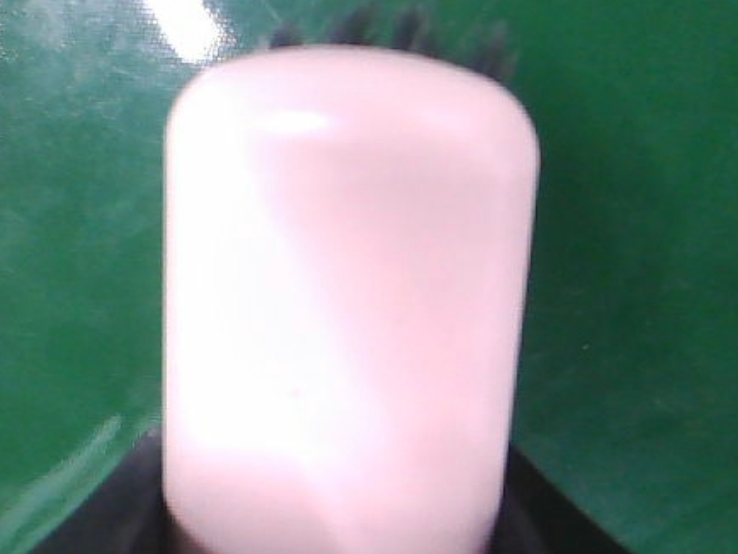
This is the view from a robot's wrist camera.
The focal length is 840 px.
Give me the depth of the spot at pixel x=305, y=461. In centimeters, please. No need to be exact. 9 cm
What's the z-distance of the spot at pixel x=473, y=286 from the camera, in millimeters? 94 mm
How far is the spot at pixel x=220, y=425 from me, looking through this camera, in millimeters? 96 mm
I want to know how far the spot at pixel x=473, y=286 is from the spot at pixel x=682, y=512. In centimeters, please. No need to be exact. 17 cm
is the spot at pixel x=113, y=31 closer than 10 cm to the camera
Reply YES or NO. NO
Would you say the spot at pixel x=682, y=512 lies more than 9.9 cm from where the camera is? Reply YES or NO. YES
